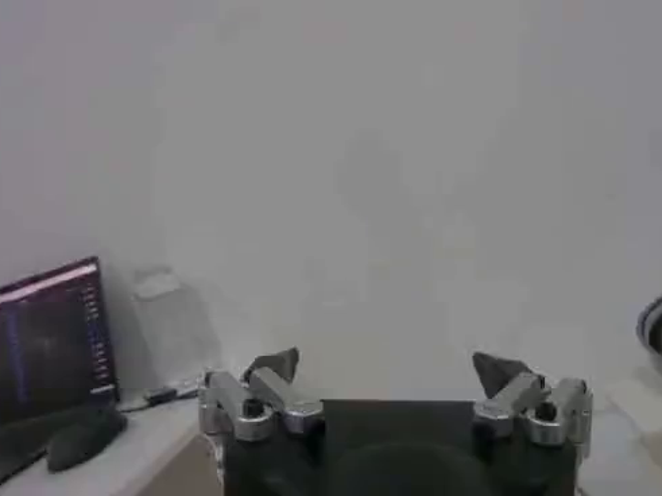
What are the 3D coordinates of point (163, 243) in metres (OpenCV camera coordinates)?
(-0.288, -0.008, 0.795)

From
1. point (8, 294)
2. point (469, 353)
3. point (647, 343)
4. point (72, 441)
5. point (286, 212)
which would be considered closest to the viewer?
point (647, 343)

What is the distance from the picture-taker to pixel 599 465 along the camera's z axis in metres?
0.51

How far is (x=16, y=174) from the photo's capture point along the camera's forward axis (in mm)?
867

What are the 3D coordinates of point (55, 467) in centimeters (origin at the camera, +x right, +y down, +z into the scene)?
(-33.0, 26.4, 56.0)

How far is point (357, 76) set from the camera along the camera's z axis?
2.173ft

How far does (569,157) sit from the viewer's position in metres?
0.59

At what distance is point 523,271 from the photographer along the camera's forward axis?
628 mm

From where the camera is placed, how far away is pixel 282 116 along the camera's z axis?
0.71 m

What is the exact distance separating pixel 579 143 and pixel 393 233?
288 mm

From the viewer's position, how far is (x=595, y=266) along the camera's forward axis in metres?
0.60

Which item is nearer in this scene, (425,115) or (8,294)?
(425,115)

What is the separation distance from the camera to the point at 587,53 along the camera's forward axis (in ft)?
1.83

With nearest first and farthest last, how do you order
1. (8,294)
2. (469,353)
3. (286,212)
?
(469,353), (286,212), (8,294)

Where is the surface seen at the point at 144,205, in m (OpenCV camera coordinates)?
(-0.321, -0.074, 0.798)

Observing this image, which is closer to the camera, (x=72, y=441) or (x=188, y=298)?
(x=72, y=441)

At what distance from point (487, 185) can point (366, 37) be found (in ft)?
0.92

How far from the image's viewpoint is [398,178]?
0.66 metres

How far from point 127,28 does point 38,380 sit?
63.8 centimetres

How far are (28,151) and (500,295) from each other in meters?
0.87

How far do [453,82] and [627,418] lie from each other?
48.5 centimetres

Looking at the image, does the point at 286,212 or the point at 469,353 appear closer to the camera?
the point at 469,353

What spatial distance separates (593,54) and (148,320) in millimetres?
763
